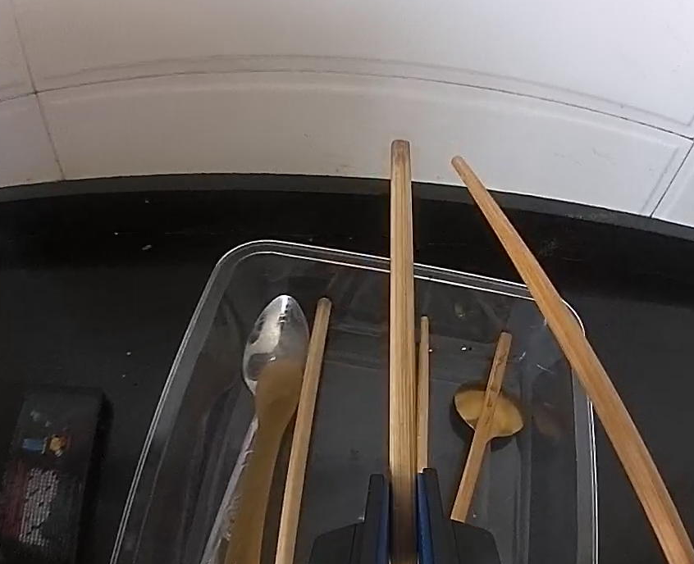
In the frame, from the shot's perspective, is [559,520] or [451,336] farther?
[451,336]

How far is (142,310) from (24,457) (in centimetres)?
12.1

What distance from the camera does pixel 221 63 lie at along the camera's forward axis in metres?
0.276

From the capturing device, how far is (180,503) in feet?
0.749

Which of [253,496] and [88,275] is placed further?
[88,275]

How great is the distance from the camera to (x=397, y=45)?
0.268m

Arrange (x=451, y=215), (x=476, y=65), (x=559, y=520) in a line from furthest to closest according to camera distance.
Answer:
1. (x=451, y=215)
2. (x=476, y=65)
3. (x=559, y=520)

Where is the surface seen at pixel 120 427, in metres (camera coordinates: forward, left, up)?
(0.260, 0.131, -0.077)

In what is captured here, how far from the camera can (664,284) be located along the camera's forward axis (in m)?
0.366

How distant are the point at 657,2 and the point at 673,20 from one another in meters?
0.017

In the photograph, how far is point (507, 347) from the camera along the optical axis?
0.978 feet

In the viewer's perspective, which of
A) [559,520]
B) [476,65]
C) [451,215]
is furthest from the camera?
[451,215]

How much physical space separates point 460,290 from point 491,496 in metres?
0.120

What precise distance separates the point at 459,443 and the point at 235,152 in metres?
0.229

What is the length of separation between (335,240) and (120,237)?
0.528 feet

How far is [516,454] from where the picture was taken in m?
0.260

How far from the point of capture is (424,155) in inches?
12.70

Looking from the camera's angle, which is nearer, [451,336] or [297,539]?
[297,539]

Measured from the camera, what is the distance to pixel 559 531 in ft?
0.683

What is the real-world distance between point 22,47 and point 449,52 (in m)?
0.261

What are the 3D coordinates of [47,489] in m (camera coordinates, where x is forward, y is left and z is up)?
(0.230, 0.171, -0.106)

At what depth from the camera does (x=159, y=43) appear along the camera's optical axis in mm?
262

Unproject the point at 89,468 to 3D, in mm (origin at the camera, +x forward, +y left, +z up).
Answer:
(241, 146, -96)
